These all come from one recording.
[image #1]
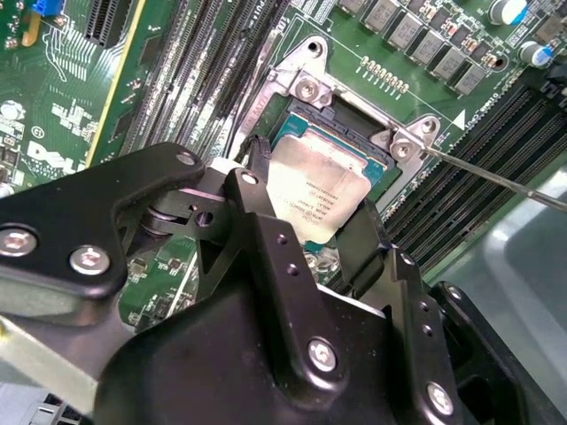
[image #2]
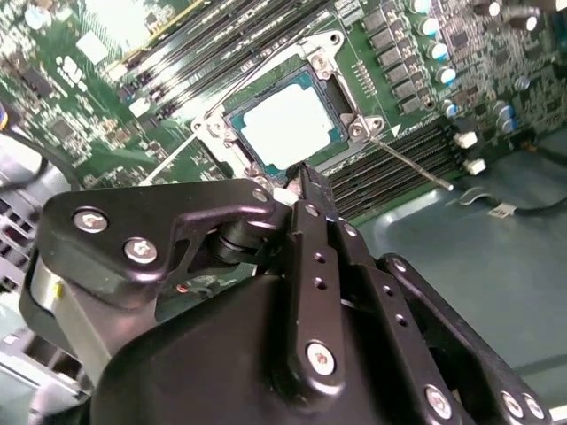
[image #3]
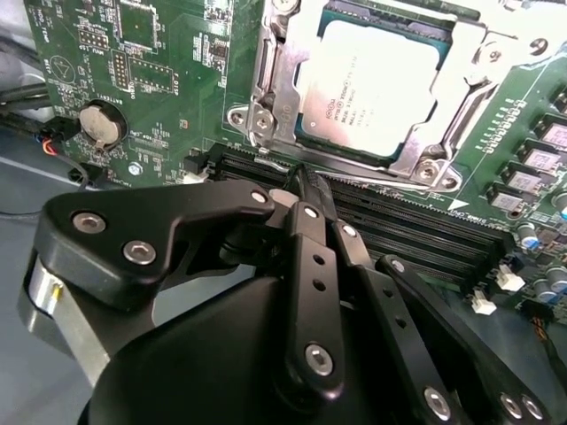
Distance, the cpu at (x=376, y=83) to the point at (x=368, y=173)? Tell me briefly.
Looks like 1.6 in.
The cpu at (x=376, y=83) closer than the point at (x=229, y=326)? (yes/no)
No.
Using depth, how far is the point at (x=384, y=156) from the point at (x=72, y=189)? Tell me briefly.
Straight line: 6.6 in.
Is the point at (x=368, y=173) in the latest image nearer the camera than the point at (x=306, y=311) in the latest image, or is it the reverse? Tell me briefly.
That's the point at (x=306, y=311) in the latest image.
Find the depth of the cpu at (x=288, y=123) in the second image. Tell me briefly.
Roughly 8.3 in from the viewpoint.
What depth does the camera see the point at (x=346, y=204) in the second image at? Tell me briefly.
It's about 9.8 in away.
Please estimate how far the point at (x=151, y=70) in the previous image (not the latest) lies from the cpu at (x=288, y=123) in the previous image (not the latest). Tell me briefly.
Close to 3.3 in.
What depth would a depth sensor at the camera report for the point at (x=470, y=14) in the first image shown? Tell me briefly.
It's roughly 4.8 in from the lens.
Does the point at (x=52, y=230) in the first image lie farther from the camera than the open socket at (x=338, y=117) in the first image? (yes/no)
No.
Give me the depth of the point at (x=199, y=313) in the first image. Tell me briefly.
About 2.7 in from the camera.
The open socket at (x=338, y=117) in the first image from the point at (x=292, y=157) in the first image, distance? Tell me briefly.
I'd say 1.0 in.
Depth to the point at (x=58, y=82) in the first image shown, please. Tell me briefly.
Roughly 5.4 in from the viewpoint.
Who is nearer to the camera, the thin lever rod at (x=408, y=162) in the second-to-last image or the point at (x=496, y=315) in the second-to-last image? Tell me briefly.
I'd say the point at (x=496, y=315) in the second-to-last image.
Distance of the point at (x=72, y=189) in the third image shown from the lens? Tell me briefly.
7.6 in from the camera.
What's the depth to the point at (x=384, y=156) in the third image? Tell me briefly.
5.6 in.
